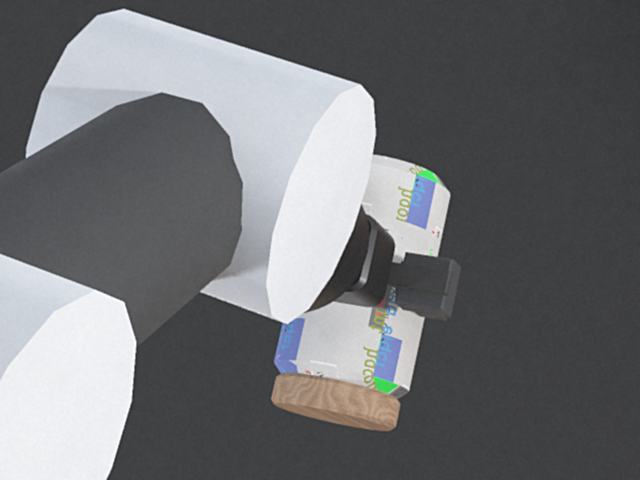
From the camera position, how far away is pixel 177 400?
2.23 m

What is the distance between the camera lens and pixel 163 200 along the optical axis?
1.814 ft

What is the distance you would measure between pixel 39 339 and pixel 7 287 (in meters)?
0.02

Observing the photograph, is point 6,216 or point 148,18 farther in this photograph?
point 148,18

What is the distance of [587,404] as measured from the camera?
225.2 centimetres

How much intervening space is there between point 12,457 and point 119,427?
0.203 ft

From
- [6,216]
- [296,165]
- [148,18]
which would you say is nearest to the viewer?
[6,216]

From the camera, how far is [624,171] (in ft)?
8.51

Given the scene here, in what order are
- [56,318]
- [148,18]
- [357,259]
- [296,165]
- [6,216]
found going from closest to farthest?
[56,318], [6,216], [296,165], [148,18], [357,259]

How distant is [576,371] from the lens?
7.525 ft

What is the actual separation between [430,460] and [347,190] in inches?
60.99

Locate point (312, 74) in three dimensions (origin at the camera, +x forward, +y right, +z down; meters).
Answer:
(0.632, -0.003, -0.060)

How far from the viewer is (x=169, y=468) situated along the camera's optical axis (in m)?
2.15

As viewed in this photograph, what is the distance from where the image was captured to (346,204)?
26.14 inches

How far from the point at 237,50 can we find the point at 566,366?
171.3cm

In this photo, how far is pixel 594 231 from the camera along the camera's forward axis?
249.5 centimetres

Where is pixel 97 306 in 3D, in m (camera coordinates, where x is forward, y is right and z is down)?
(0.451, -0.058, 0.017)

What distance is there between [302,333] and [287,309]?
0.19m

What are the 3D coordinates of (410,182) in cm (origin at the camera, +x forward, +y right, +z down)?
(83.6, 4.3, -2.8)

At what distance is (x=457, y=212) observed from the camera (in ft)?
8.25

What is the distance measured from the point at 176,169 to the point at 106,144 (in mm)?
24

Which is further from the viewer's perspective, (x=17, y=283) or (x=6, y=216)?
(x=6, y=216)

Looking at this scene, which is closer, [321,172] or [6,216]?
[6,216]
